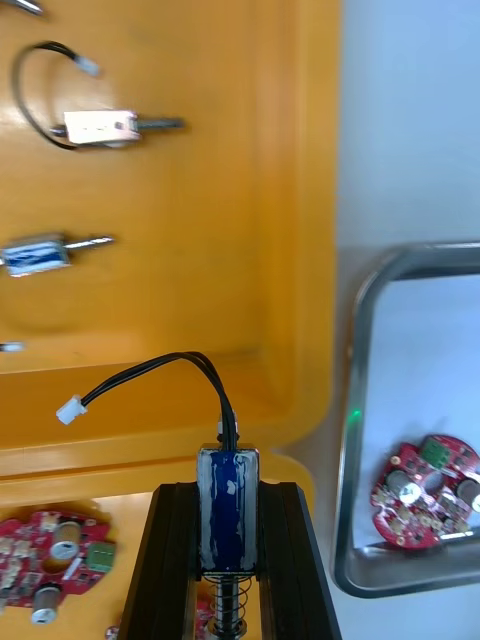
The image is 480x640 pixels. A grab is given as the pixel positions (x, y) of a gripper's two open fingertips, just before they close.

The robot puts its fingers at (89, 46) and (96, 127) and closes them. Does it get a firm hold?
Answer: No

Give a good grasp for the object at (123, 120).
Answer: [[94, 90], [104, 170]]

